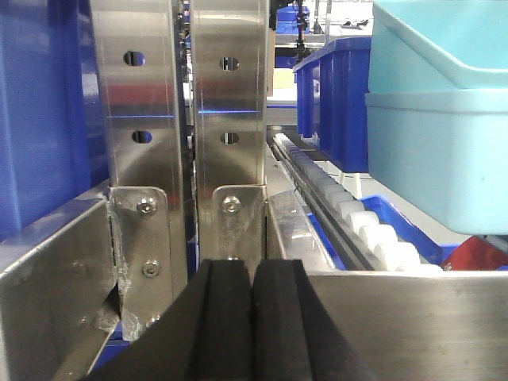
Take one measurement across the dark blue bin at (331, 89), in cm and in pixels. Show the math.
True size ≈ 17.7 cm
Edge pixels: (330, 160), (332, 42)
Apparent size = √((332 - 330)² + (160 - 42)²) = 118 px
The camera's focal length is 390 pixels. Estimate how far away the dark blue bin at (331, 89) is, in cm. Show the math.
Depth = focal length · true size / apparent size = 390 · 17.7 / 118 = 58.5 cm
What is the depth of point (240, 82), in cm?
24.1
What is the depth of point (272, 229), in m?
0.265
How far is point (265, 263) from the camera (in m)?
0.103
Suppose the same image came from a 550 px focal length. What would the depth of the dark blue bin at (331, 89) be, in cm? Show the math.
Depth = focal length · true size / apparent size = 550 · 17.7 / 118 = 82.5 cm
